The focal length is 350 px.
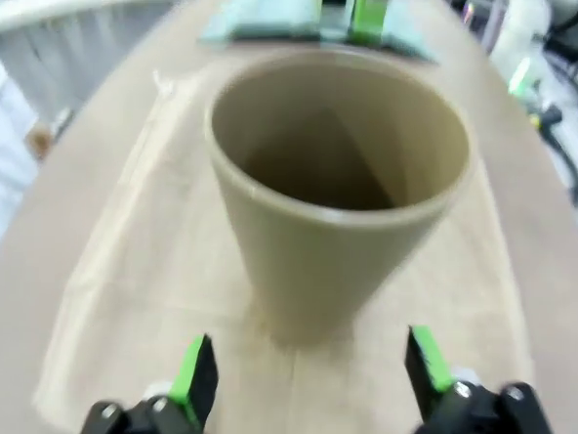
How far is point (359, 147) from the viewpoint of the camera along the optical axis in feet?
0.512

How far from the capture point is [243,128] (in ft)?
0.429

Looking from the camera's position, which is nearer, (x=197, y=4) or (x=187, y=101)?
(x=187, y=101)

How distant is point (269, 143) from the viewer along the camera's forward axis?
148 mm

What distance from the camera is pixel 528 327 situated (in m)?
0.233

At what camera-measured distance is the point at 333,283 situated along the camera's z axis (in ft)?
0.385

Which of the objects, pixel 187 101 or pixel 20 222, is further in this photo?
pixel 187 101

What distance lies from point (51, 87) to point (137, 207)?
61.94 inches

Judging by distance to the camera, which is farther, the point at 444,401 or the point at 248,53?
the point at 248,53

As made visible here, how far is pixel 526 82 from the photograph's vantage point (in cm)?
69.0

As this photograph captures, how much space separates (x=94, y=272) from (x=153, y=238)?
0.179 ft

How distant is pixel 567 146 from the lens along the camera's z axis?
24.56 inches

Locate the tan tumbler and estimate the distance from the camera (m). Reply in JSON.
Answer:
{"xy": [339, 199], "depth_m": 0.182}

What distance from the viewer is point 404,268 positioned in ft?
0.842

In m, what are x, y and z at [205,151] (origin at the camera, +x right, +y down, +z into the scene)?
(-0.078, -0.062, 0.321)

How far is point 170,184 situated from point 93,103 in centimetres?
21.5

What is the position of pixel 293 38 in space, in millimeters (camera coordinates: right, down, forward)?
(7, -271, 493)

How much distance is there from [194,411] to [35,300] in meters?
0.222
